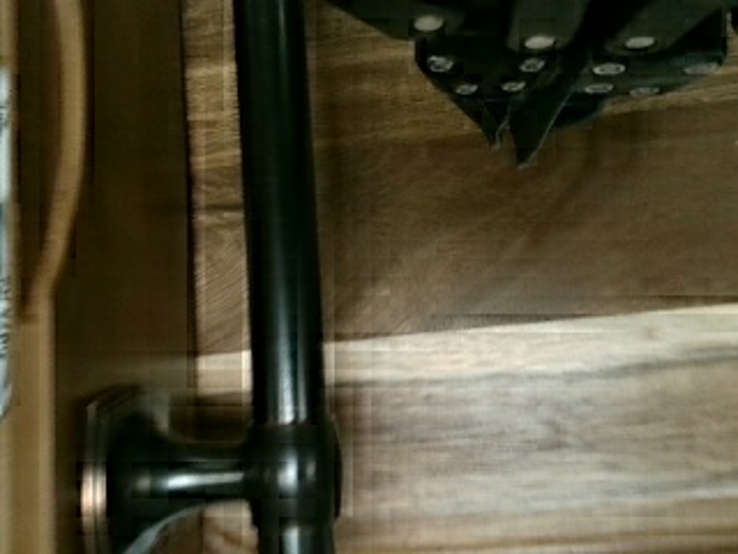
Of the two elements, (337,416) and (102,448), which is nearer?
(102,448)

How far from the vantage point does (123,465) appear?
7.53 inches

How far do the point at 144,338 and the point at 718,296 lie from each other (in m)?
0.198

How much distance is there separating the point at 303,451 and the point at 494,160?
0.440 feet

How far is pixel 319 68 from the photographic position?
281 mm

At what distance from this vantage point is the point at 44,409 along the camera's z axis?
6.97 inches

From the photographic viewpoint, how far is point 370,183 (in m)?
0.274

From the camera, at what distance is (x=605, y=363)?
0.838 feet

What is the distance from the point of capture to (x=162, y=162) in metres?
0.256

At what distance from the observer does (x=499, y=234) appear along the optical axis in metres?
0.265

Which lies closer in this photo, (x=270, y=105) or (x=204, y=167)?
(x=270, y=105)

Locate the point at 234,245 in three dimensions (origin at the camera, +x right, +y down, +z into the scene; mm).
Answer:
(-52, -12, 277)

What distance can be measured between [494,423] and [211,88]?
0.170 metres

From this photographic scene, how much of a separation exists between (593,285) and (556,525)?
8.6 centimetres

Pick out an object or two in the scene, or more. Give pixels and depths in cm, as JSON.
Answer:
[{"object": "dark bar handle", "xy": [277, 231], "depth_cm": 20.6}, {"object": "round mount", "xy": [132, 485], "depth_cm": 19.1}]

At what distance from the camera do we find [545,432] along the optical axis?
25.5cm

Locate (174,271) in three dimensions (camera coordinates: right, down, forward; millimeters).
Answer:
(-70, -2, 258)

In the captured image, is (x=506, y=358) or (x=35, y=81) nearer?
(x=35, y=81)
